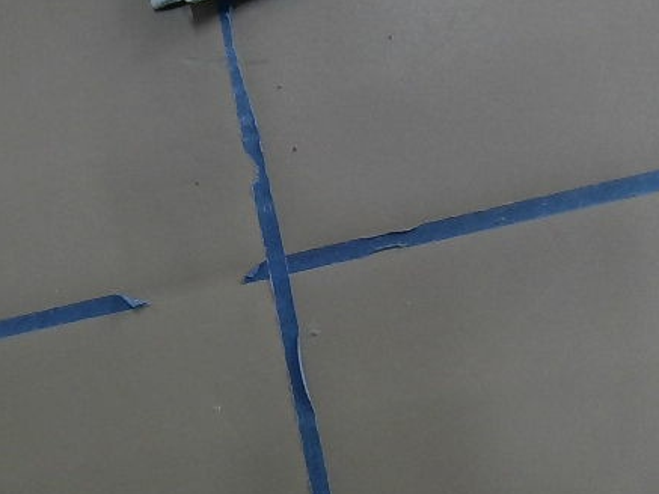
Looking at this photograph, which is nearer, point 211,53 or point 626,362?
point 626,362

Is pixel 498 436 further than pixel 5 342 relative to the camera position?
No

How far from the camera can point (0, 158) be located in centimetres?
38.8

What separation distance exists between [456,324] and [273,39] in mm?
175

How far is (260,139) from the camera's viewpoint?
0.366 m

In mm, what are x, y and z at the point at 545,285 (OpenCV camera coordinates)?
(103, 19, 337)

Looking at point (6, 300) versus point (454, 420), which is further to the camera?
point (6, 300)

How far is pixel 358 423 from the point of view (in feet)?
1.134

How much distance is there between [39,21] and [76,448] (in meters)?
0.237

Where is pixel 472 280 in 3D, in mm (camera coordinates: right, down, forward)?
(70, 17, 343)

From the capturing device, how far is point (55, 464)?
0.369 metres

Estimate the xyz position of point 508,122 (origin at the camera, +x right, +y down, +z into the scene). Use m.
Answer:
(0.088, -0.061, 0.347)

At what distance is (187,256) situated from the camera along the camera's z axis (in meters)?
0.367

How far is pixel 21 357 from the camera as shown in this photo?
0.377 metres

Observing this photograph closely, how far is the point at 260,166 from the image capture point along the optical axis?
0.364 m

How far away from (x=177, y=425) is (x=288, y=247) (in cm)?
11.0

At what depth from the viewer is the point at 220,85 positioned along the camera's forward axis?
0.371 metres

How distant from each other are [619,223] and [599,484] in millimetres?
123

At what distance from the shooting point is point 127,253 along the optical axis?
0.372 m

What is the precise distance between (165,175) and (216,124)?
39 mm
